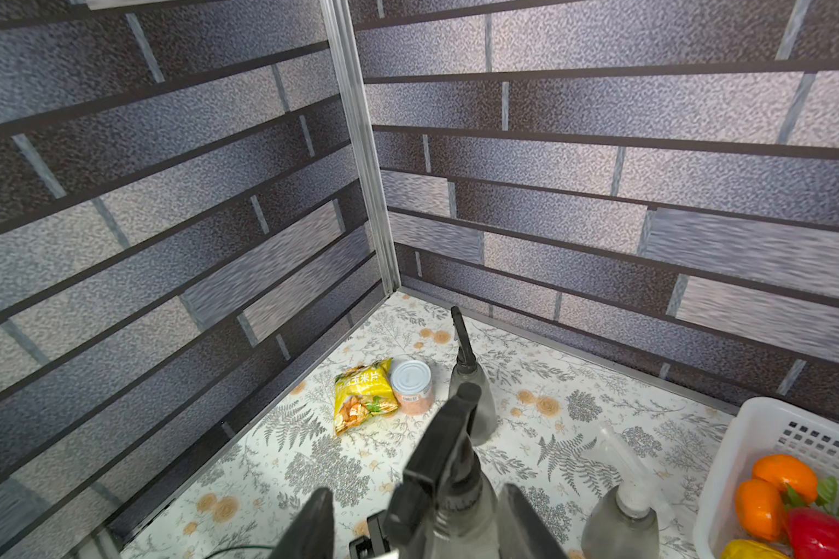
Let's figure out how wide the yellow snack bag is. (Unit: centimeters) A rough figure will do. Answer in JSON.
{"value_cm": 11}
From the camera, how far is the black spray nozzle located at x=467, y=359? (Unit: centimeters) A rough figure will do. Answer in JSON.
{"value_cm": 54}
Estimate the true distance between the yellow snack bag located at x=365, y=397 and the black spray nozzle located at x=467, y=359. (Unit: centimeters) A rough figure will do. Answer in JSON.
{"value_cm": 23}
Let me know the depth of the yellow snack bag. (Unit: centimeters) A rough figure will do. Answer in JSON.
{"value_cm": 68}
